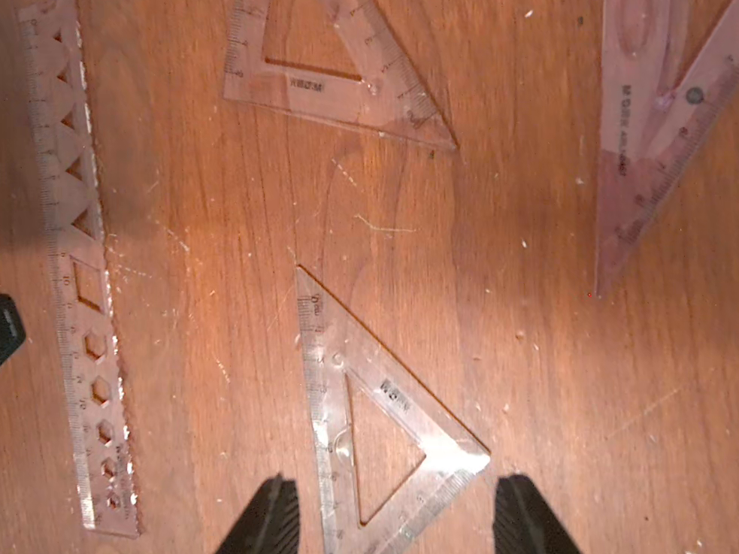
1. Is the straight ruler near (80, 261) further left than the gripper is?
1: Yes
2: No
1
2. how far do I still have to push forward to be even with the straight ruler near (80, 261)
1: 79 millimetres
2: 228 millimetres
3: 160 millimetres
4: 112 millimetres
4
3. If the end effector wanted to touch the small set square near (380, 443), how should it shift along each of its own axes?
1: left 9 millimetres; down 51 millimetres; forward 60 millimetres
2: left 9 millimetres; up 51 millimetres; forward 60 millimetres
1
